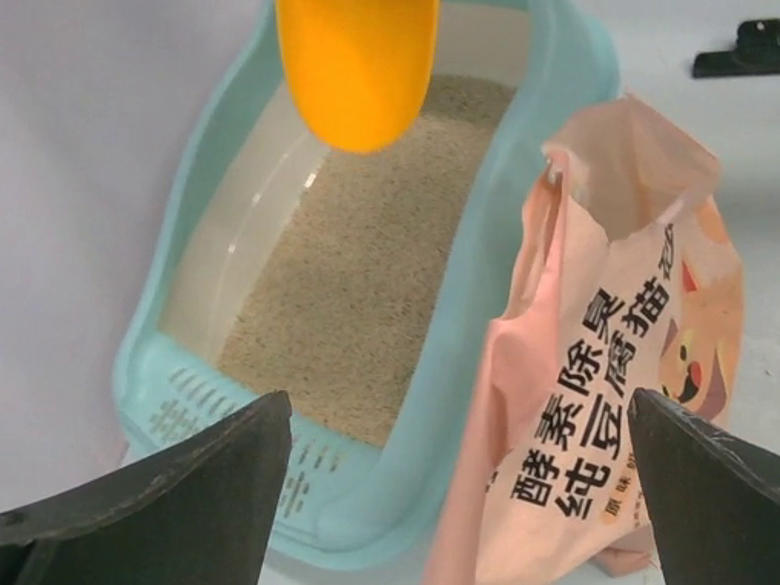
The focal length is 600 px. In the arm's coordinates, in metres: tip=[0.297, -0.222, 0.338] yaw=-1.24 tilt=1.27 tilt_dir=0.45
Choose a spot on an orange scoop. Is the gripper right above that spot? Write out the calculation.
Orange scoop: at (356, 6)
Where the gripper would land: (518, 428)
Error right in the picture ≈ -0.045 m
Error up in the picture ≈ 0.156 m
Picture right, in the arm's axes = (cos(yaw), sin(yaw)) = (cos(-1.24), sin(-1.24)) = (0.325, -0.946)
Picture up, in the arm's axes = (-sin(yaw), cos(yaw)) = (0.946, 0.325)
Move = error right × picture right + error up × picture up = -0.045 × (0.325, -0.946) + 0.156 × (0.946, 0.325) = (0.133, 0.093) m
Target = tip + move = (0.297, -0.222) + (0.133, 0.093) = (0.430, -0.129) m
Distance to move = √(0.133² + 0.093²) = 0.162 m
Lined up (within 0.02 m)? 0.162 ≥ 0.02, so no
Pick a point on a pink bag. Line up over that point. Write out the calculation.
Pink bag: at (625, 298)
Where the gripper would land: (518, 428)
Error right in the picture ≈ 0.032 m
Error up in the picture ≈ 0.072 m
Picture right, in the arm's axes = (cos(yaw), sin(yaw)) = (cos(-1.24), sin(-1.24)) = (0.325, -0.946)
Picture up, in the arm's axes = (-sin(yaw), cos(yaw)) = (0.946, 0.325)
Move = error right × picture right + error up × picture up = 0.032 × (0.325, -0.946) + 0.072 × (0.946, 0.325) = (0.079, -0.007) m
Target = tip + move = (0.297, -0.222) + (0.079, -0.007) = (0.376, -0.229) m
Distance to move = √(0.079² + (-0.007)²) = 0.079 m
Lined up already (within 0.02 m)? 0.079 ≥ 0.02, so no
